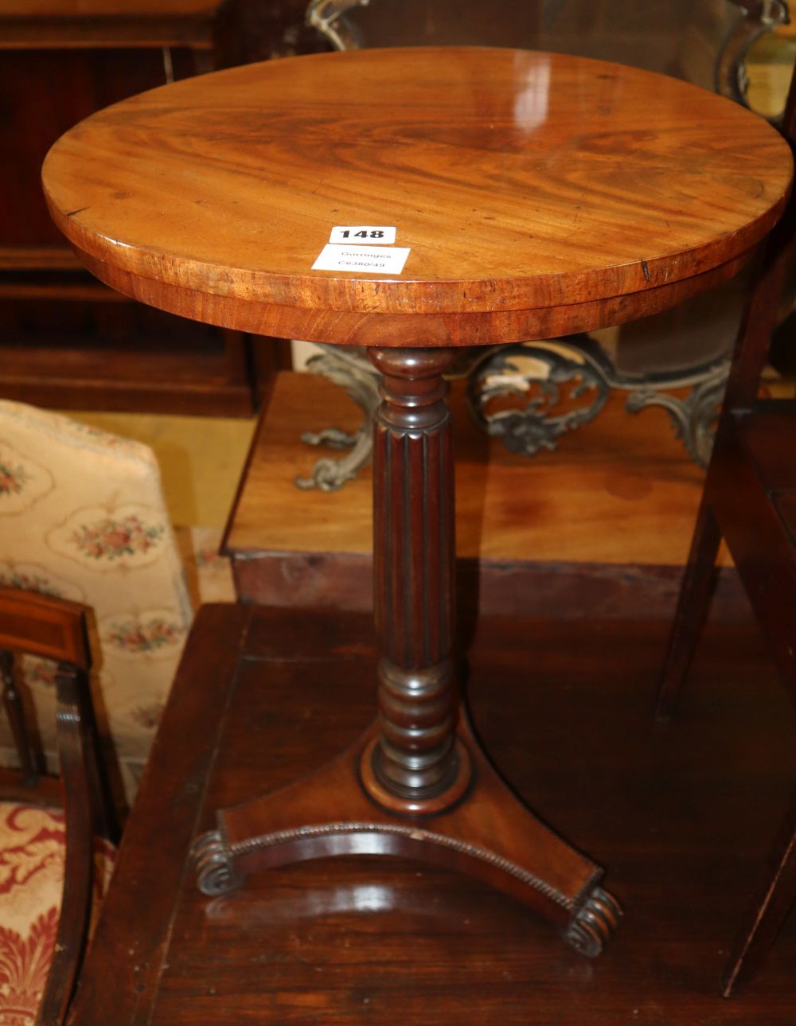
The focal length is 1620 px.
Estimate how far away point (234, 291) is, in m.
1.05
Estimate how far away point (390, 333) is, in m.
1.06
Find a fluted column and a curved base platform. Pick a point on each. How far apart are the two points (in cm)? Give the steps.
Fluted column: pixel (412, 583), depth ≈ 130.3 cm
Curved base platform: pixel (425, 838), depth ≈ 141.0 cm
Difference in the image plane ≈ 22.7 cm
Depth difference = 141.0 - 130.3 = 10.7 cm
Distance = √(difference in the image plane² + depth difference²) = √(22.7² + 10.7²) = 25.1 cm
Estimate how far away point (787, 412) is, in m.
1.40
